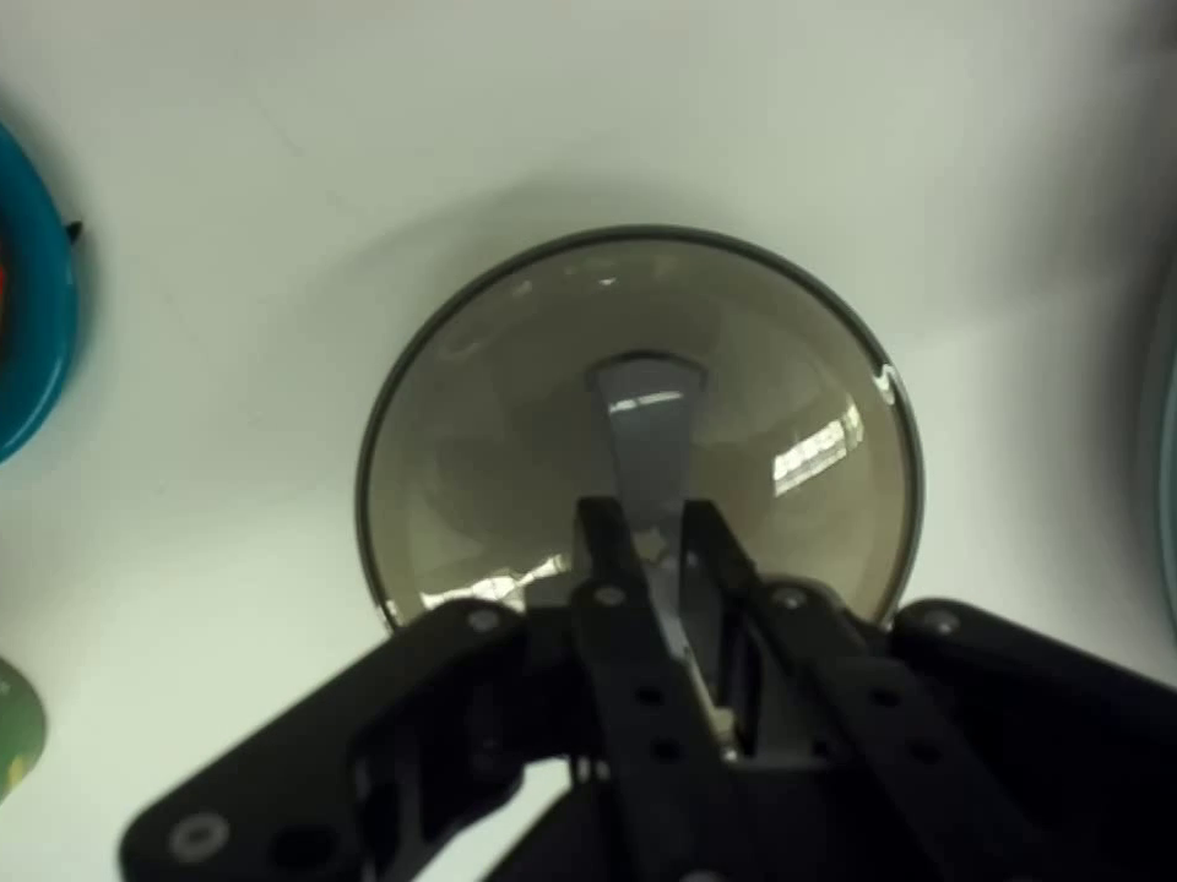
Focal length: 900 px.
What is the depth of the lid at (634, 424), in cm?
18.1
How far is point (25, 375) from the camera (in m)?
0.203
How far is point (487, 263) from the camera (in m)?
0.202
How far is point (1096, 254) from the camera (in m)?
0.194
